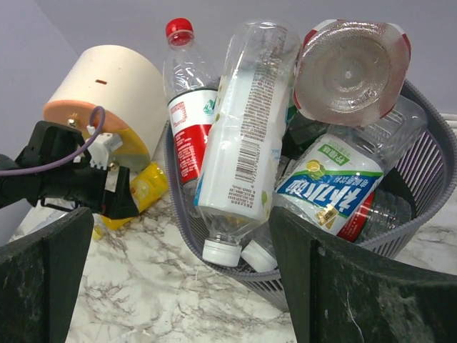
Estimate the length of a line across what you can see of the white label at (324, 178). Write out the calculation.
Real size: about 5.8 cm
Edges: (301, 159), (358, 206)
Size in the image = sqrt((358 - 301)^2 + (206 - 159)^2) = 74 px
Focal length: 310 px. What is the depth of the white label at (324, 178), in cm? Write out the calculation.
Depth = focal length * real size / size in the image = 310 * 5.8 / 74 = 24.3 cm
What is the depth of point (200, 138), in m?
0.307
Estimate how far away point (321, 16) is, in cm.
50.7
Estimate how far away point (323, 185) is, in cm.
25.0
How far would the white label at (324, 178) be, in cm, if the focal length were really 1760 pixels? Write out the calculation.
Depth = focal length * real size / size in the image = 1760 * 5.8 / 74 = 137.9 cm
